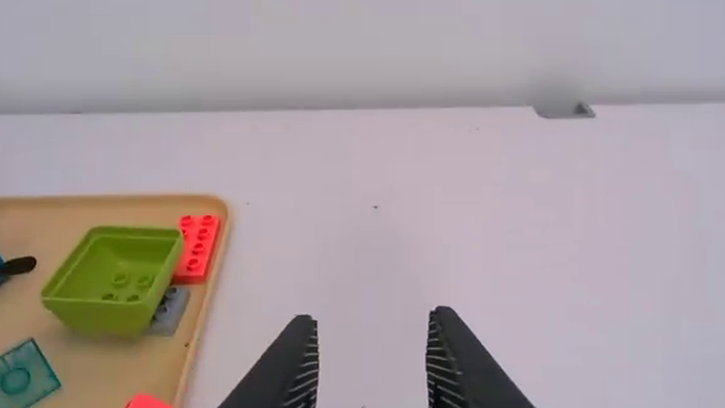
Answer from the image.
The green block at (x=106, y=289) is on the left or the right of the end effector?
Left
Report the depth value at the green block at (x=106, y=289). I need it in m.
Around 0.292 meters
